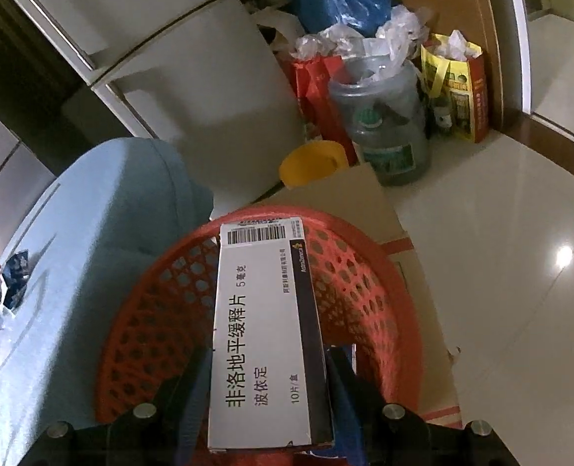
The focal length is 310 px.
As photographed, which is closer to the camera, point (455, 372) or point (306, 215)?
point (306, 215)

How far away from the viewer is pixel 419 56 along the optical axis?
32.48 inches

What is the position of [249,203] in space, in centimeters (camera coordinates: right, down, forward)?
(-13.8, -11.3, 113.8)

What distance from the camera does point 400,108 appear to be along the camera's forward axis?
2.448 feet

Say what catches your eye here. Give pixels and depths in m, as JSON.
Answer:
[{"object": "red basket", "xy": [364, 290], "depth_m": 0.193}, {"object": "white medicine box", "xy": [265, 339], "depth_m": 0.108}]

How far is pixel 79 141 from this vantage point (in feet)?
3.764

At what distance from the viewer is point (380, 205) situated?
362 mm

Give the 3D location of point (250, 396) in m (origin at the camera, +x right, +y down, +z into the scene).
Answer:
(-0.012, 0.055, 0.092)

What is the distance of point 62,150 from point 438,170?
1.307 m

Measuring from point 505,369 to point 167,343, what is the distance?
2.191 ft

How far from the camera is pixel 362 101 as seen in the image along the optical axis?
2.460ft

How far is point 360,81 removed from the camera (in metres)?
0.761

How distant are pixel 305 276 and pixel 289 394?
0.052 metres

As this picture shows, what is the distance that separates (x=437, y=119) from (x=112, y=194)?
1.025 metres

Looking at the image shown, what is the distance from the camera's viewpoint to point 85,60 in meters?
0.596

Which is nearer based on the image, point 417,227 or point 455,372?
point 455,372

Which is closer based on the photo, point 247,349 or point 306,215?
point 247,349

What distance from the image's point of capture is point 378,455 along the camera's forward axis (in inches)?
2.27
